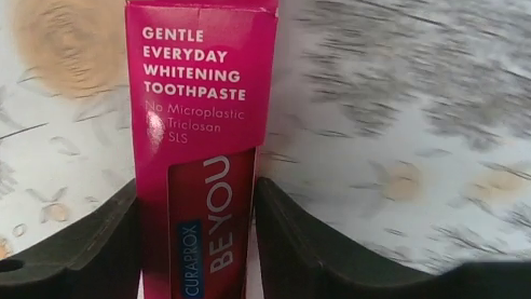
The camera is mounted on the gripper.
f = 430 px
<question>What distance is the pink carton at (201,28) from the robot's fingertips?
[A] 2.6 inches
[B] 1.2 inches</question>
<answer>A</answer>
